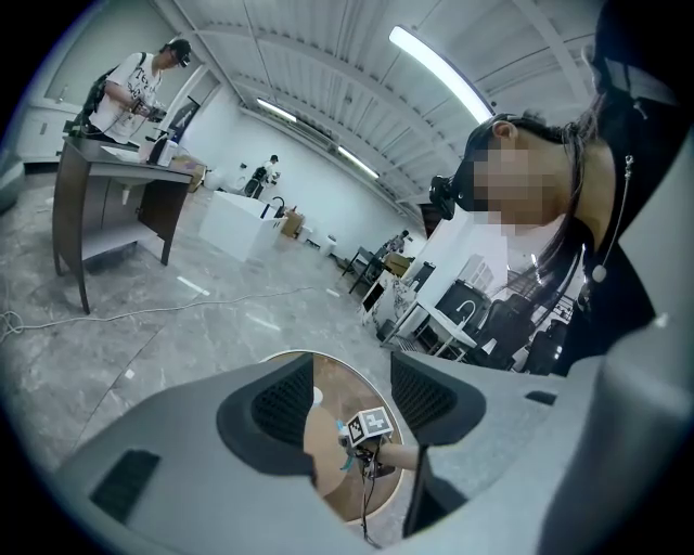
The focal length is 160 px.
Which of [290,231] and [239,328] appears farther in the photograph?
[290,231]

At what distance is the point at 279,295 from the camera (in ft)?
5.30

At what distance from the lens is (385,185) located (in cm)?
427.1

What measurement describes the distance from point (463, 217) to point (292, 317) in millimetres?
3179

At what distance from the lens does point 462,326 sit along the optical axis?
148.5 centimetres

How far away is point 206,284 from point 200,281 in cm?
6.1

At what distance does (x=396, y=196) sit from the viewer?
4454mm

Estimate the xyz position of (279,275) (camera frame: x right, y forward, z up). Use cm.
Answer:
(-86.9, 197.8, -5.0)

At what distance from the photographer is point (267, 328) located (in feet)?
3.72

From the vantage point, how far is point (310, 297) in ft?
6.55

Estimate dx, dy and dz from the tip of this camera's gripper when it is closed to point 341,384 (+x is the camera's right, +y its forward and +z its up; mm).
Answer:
(-39, 531, -444)

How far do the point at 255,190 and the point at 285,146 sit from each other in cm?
147.9

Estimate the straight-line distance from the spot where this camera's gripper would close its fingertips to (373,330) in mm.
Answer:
2223

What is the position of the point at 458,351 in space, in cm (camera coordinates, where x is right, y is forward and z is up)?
(115.1, 143.1, -83.9)

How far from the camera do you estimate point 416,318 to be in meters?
2.07

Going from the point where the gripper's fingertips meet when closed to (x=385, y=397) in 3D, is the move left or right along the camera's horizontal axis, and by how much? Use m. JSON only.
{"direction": "right", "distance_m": 0.303}

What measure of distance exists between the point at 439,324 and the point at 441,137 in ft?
8.04

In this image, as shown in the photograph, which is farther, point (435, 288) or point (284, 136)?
point (284, 136)

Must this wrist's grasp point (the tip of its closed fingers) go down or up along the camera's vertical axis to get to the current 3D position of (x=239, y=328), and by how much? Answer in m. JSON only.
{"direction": "down", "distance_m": 0.335}

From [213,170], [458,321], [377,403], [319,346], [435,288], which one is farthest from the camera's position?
[213,170]

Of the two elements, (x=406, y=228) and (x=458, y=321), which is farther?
(x=406, y=228)

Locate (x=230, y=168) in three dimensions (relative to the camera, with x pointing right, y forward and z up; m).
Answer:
(-3.258, 3.515, 2.870)

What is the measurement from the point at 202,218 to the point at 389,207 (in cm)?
461.7

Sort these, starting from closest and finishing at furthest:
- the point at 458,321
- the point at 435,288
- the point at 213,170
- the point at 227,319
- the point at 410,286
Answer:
the point at 227,319 < the point at 458,321 < the point at 435,288 < the point at 410,286 < the point at 213,170

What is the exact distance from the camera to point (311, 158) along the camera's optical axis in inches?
153.17

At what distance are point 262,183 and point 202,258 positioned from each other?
3.26 meters

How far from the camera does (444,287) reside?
203.8 centimetres
